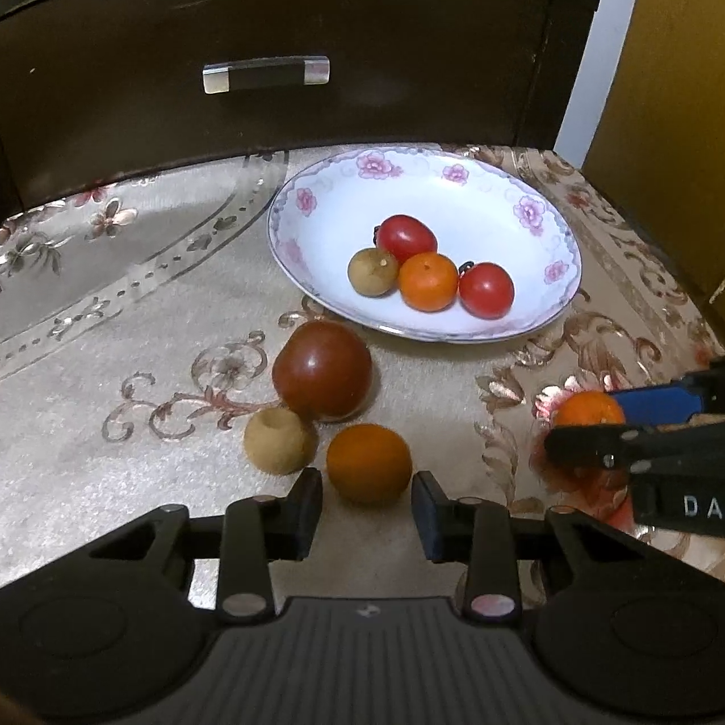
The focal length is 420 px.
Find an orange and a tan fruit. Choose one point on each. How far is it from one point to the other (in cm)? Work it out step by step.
Orange: pixel (368, 462), depth ≈ 14.9 cm
Tan fruit: pixel (279, 441), depth ≈ 15.4 cm
Gap in the image plane ≈ 3.4 cm
Depth gap = 15.4 - 14.9 = 0.5 cm
Distance = √(gap in the image plane² + depth gap²) = √(3.4² + 0.5²) = 3.4 cm
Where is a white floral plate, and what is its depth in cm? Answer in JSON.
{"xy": [552, 214], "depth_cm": 23.5}
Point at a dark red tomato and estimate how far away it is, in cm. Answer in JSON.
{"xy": [323, 369], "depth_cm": 15.9}
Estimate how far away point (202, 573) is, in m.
0.135
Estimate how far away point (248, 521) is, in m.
0.087
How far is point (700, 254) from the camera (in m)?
0.545
